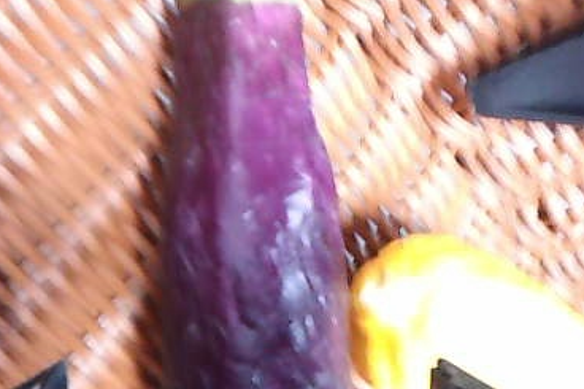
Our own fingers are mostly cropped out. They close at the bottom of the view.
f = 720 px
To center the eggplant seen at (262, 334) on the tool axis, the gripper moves 2 millimetres to the right and 18 millimetres up.
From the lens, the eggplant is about 114 millimetres away.
